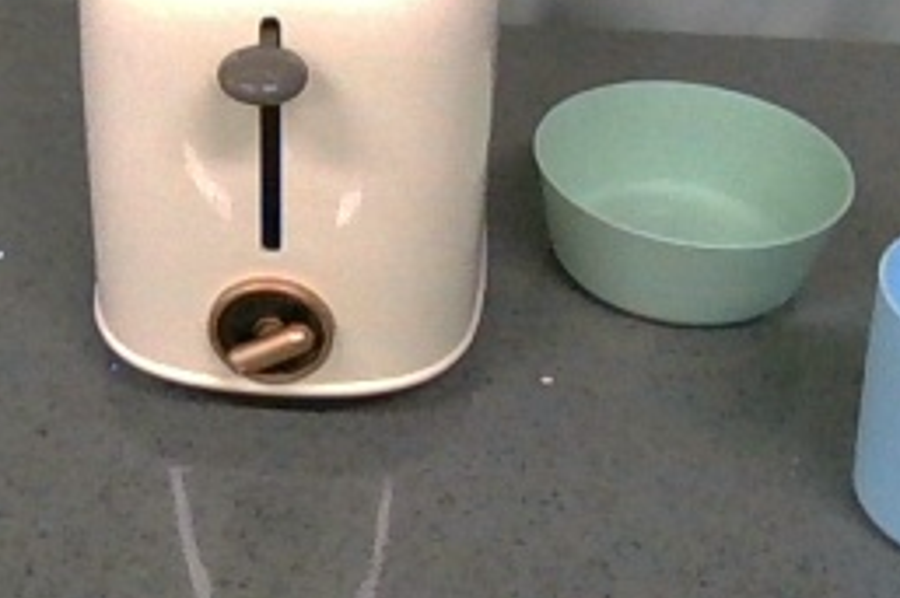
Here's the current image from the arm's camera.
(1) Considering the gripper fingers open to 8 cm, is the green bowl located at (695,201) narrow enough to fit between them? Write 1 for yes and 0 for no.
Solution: 0
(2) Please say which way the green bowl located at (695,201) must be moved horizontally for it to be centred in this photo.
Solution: left
